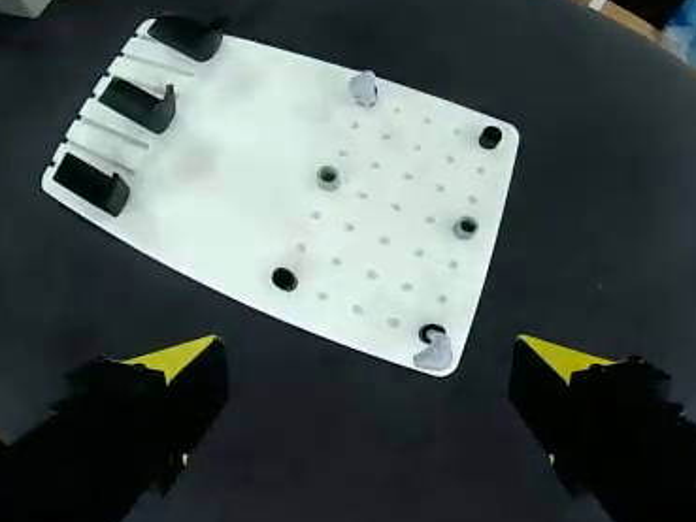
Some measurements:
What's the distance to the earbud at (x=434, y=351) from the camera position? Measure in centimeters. 17.0 centimeters or so.
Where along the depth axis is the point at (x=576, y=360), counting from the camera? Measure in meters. I'd estimate 0.086 meters.
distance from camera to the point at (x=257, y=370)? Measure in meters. Close to 0.208 meters.
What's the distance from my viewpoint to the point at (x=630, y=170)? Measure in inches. Estimated at 9.0 inches.
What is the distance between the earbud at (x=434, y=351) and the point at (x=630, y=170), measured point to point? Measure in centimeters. About 20.1 centimeters apart.
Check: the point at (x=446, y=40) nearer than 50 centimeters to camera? yes
